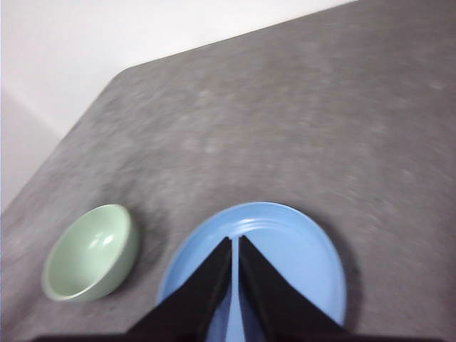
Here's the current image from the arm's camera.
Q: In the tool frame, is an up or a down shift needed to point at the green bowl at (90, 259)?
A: down
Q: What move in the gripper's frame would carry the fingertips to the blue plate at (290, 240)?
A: right by 6.1 cm; down by 12.7 cm; forward by 19.6 cm
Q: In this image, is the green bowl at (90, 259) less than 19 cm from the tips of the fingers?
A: no
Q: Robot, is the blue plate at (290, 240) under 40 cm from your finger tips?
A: yes
